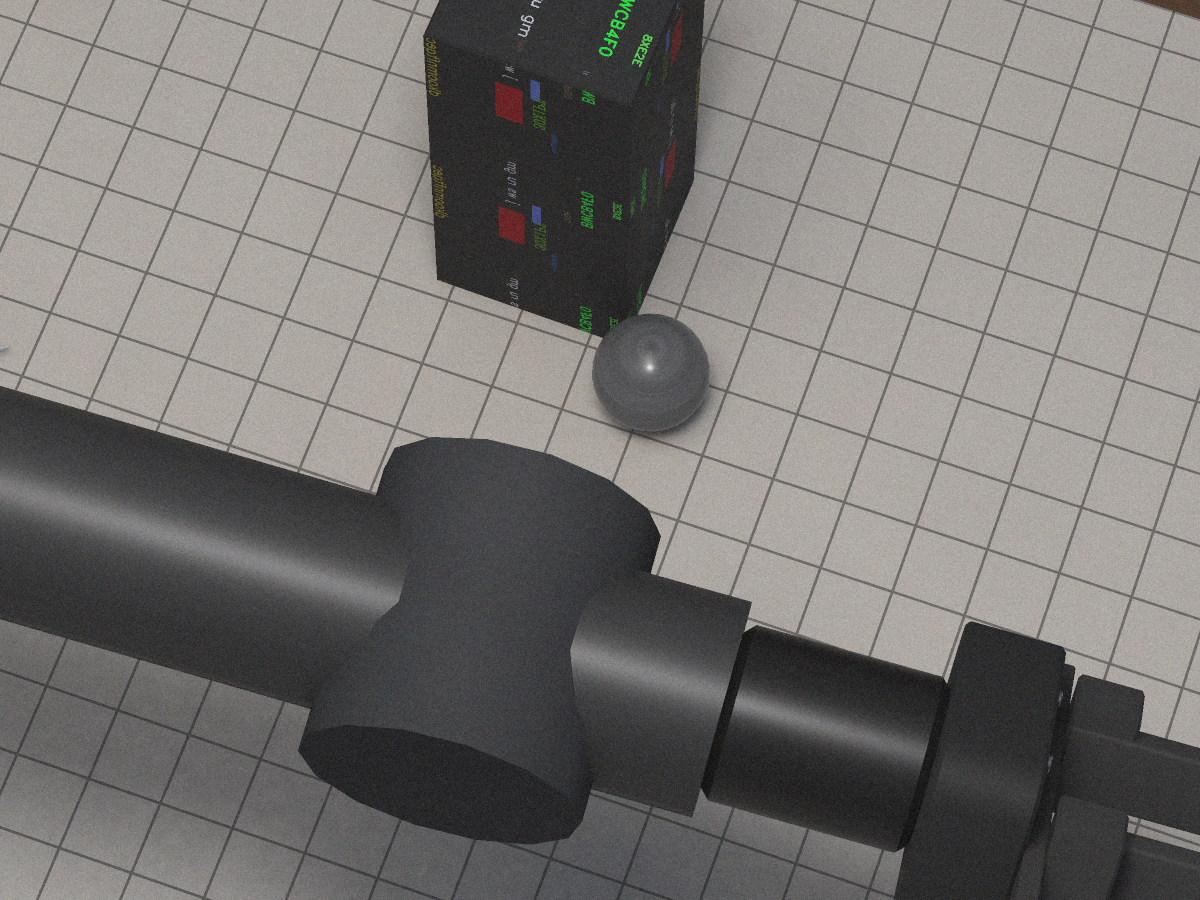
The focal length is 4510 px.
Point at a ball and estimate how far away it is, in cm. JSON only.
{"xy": [650, 372], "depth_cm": 150.1}
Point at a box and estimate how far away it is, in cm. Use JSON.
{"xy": [561, 148], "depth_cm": 142.8}
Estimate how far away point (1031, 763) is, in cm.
121.4
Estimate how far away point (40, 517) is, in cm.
122.7
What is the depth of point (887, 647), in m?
1.504
